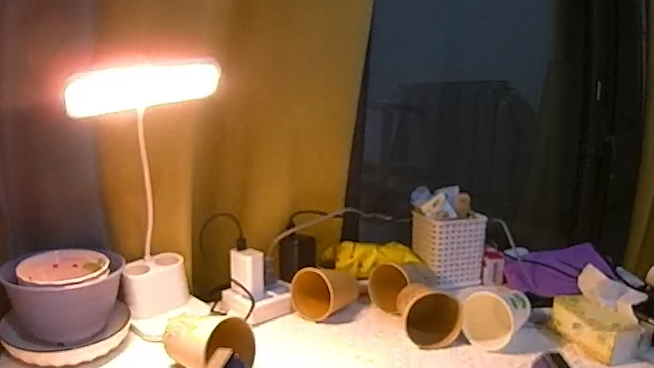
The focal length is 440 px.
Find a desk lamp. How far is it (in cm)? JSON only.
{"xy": [157, 293], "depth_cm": 50.4}
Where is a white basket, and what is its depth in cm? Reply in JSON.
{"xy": [450, 248], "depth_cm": 70.1}
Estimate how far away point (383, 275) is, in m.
0.635
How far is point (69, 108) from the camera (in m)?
0.308
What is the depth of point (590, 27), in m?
1.105
